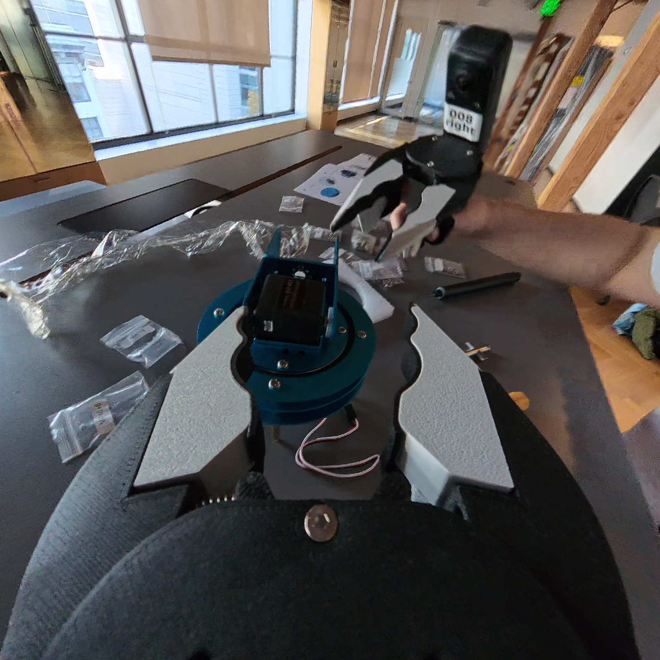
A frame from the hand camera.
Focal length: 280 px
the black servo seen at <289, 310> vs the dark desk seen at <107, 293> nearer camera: black servo
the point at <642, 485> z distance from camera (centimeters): 24.3
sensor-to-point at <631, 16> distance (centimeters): 437.3
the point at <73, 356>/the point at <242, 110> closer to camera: point at <73, 356>
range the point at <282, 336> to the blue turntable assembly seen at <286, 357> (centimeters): 1.3
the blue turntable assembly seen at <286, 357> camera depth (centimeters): 16.9
